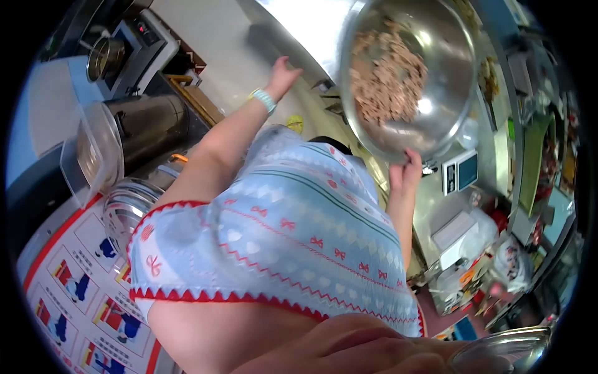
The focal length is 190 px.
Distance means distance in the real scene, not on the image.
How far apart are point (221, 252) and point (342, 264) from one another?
13.6cm

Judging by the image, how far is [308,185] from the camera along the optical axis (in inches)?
9.82

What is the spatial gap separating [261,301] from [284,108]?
133.3 cm

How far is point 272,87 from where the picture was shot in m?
0.402

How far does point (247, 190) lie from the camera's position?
0.232 meters

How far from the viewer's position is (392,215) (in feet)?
1.285

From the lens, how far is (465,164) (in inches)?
21.03

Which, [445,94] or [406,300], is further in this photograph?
[445,94]

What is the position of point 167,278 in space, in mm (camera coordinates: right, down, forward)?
(-106, 73, 117)

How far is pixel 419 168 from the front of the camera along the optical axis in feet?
1.152

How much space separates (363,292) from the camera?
0.191 meters

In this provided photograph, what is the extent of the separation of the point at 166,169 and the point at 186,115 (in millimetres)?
515

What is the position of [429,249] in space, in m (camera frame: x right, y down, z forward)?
(0.680, 0.312, 0.777)

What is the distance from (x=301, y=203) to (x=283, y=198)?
0.072 feet

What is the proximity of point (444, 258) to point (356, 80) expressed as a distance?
840 mm

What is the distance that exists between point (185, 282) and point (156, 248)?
1.59 inches

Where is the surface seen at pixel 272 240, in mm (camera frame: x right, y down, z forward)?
(-26, 52, 189)

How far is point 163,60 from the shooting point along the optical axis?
67.7 cm

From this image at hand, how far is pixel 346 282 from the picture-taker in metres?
0.193
